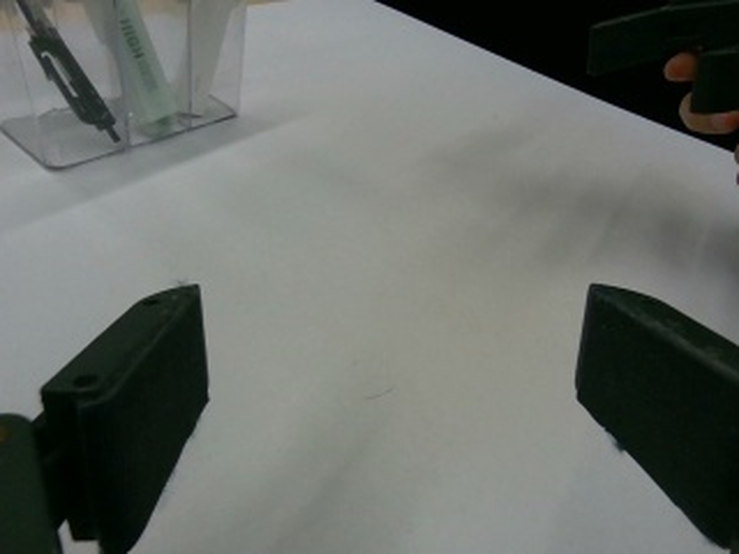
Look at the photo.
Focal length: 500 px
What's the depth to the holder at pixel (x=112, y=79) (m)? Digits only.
0.239
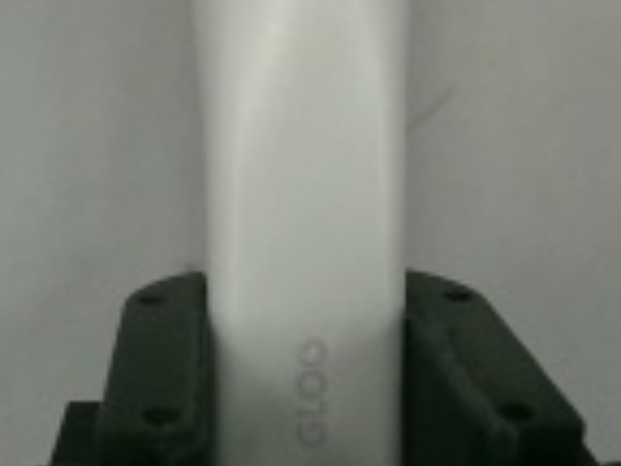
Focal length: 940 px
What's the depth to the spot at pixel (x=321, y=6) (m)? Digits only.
0.075
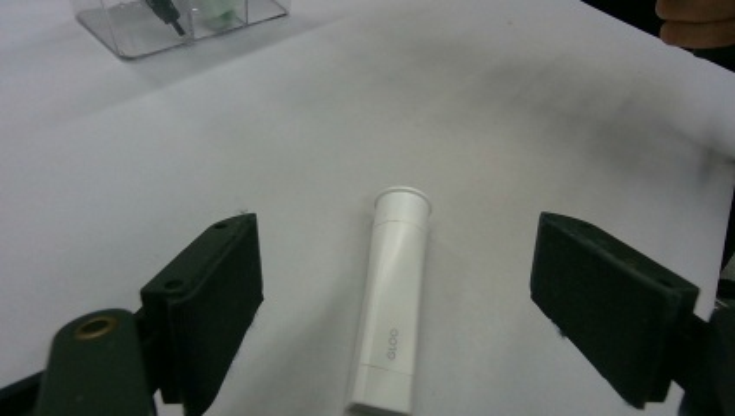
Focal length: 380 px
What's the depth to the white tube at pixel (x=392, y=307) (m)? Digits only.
0.133
